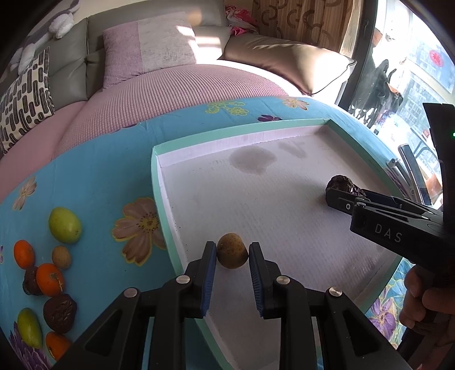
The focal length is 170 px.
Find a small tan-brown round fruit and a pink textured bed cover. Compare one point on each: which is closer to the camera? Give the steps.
Small tan-brown round fruit: at (232, 254), depth: about 11.9 cm
Pink textured bed cover: at (171, 97), depth: about 32.5 cm
Comparison: 11.9 < 32.5
Closer to the camera: small tan-brown round fruit
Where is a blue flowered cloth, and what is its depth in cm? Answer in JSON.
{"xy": [94, 176], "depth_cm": 18.3}
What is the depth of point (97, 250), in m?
0.13
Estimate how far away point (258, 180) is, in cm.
19.1
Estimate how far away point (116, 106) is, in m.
0.30
